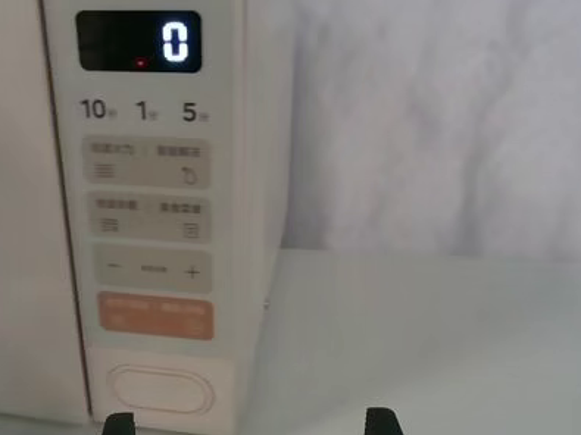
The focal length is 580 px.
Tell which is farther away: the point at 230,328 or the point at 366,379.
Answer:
The point at 366,379
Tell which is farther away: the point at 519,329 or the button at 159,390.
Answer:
The point at 519,329
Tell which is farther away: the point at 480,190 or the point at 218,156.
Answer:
The point at 480,190
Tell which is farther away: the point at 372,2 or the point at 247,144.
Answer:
The point at 372,2
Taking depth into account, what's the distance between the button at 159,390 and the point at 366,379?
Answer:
151 millimetres
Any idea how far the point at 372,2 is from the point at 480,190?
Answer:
220 millimetres
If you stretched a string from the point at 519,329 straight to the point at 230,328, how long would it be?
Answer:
272 millimetres
